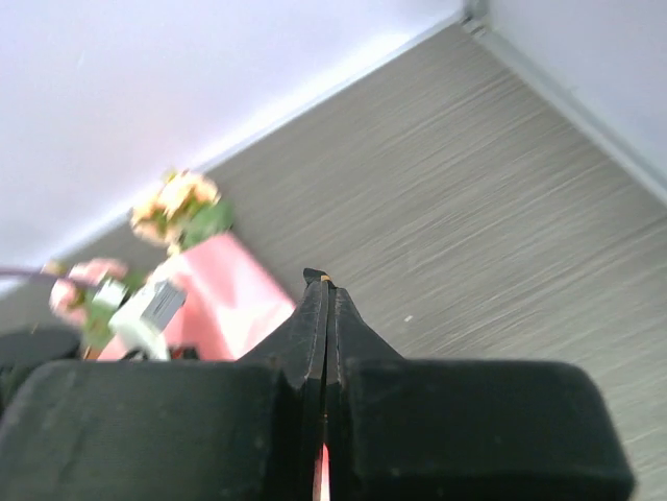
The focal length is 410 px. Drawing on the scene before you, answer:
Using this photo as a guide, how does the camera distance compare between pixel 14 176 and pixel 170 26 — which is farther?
pixel 14 176

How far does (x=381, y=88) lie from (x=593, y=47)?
0.870 ft

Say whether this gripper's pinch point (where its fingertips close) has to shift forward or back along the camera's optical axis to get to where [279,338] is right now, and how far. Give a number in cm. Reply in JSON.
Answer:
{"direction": "back", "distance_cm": 5.5}

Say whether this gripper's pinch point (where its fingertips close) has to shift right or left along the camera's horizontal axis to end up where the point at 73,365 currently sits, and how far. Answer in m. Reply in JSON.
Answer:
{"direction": "left", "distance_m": 0.020}

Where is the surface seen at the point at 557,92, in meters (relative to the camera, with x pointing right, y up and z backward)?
(0.270, 0.191, -0.491)

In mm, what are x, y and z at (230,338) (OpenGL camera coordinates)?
(-104, -89, -408)

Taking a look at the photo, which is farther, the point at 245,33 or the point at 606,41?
the point at 245,33

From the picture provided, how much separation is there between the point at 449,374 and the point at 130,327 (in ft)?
1.050

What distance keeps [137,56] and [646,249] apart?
0.623m

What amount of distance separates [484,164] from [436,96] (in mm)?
137

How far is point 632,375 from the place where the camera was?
333 mm

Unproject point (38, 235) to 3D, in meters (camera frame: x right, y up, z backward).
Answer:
(-0.505, 0.025, -0.687)

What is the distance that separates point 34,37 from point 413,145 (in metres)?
0.472

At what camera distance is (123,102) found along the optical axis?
0.569m

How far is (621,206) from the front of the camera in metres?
0.397

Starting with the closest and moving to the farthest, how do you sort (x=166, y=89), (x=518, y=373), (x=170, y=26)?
(x=518, y=373) < (x=170, y=26) < (x=166, y=89)

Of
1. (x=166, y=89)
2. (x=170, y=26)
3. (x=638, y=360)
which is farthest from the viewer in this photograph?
(x=166, y=89)

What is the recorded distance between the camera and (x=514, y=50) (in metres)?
0.547

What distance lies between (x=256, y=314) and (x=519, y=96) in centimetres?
41.0

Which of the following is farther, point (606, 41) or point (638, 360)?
point (606, 41)

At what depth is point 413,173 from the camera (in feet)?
1.655

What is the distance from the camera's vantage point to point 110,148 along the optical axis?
2.015 feet

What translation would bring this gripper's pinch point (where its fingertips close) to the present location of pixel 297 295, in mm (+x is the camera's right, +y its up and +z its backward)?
(-42, -36, -335)

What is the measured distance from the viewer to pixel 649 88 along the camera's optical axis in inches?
15.94

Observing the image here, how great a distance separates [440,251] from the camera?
44.5cm

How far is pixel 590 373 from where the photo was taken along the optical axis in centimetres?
34.5

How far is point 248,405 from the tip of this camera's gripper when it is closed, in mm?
116
